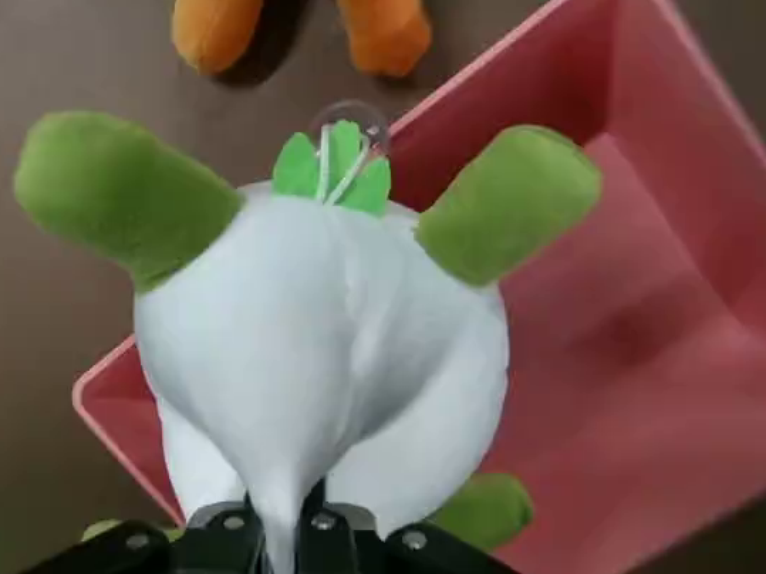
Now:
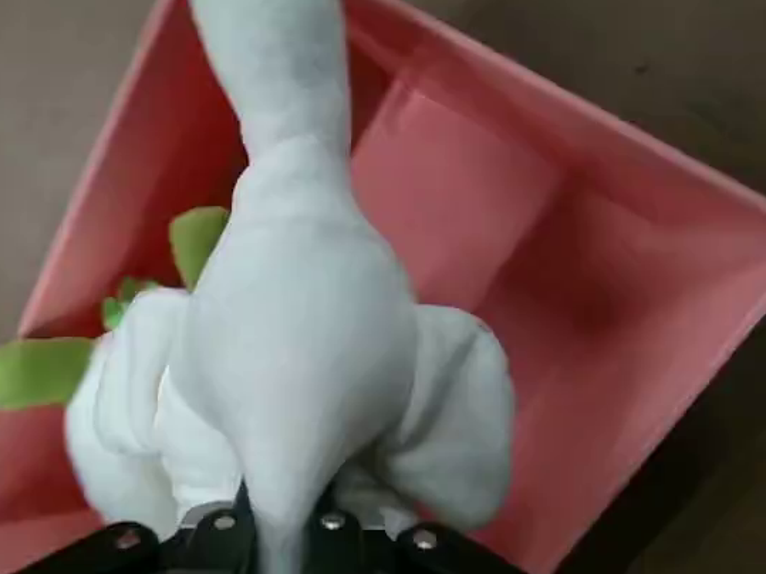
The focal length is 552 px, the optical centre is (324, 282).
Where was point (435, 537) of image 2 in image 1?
on the gripper
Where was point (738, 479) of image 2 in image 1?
[707, 543]
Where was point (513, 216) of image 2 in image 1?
[642, 301]
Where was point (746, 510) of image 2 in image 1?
[702, 565]
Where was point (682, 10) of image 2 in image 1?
out of view
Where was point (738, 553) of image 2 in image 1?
out of view
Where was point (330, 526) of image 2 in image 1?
on the gripper
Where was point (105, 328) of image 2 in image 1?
hidden
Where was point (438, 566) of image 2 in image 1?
on the gripper
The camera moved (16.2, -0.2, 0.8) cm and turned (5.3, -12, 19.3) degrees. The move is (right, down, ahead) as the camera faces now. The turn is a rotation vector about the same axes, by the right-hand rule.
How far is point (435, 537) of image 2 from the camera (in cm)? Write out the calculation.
Same point in image 1: it moves with the camera, so can't triangulate
Depth by eye ≈ 10.3 cm
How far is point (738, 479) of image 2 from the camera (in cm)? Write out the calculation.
Same point in image 1: (707, 543)
Lens distortion: small
Corrected for the turn = (707, 543) rotated by (-5.3, 12, -19.3) degrees = (1034, 469)
Parallax in x = 1034 − 738 = 296 px
Pixels from centre = 1034 − 324 = 710 px
Depth = (focal length × move right − pixels from centre × move ahead) ÷ parallax = (552 × 16.2 − 710 × 0.8) ÷ 296 = (8942.4 − 568) ÷ 296 = 8374.4 ÷ 296 = 28.3 cm
